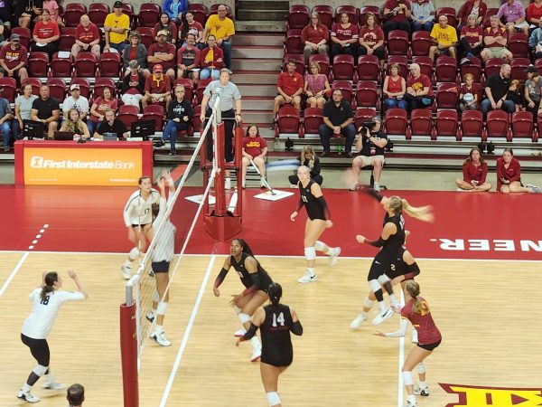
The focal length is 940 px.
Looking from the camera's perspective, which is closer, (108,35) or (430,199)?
(430,199)

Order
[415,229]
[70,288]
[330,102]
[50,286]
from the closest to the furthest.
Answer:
[50,286]
[70,288]
[415,229]
[330,102]

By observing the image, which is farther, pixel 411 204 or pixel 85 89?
pixel 85 89

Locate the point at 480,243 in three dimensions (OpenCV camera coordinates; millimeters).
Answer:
(3830, 736, 17266)

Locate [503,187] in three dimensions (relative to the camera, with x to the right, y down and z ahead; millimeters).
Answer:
(4912, -334, 19906)

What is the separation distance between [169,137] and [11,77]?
4772 millimetres

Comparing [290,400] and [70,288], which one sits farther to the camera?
[70,288]

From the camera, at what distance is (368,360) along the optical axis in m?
13.1

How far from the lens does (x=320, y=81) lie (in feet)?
74.4

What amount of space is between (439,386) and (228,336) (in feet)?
10.5

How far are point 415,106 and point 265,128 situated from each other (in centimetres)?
371

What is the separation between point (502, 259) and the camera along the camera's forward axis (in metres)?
16.6

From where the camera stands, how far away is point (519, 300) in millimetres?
14922

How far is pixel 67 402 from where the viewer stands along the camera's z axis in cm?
1193

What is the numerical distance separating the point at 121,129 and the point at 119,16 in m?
4.18

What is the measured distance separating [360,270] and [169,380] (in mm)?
4814

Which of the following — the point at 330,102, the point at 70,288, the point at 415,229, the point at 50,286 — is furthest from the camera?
the point at 330,102

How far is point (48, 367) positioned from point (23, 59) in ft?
44.9

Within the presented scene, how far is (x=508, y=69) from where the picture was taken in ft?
73.1

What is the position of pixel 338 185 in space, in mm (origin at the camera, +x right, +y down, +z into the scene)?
(1491, -390, 20891)

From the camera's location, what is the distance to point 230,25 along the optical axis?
24.3 m

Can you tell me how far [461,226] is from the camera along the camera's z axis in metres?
18.1

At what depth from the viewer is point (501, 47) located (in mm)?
23734
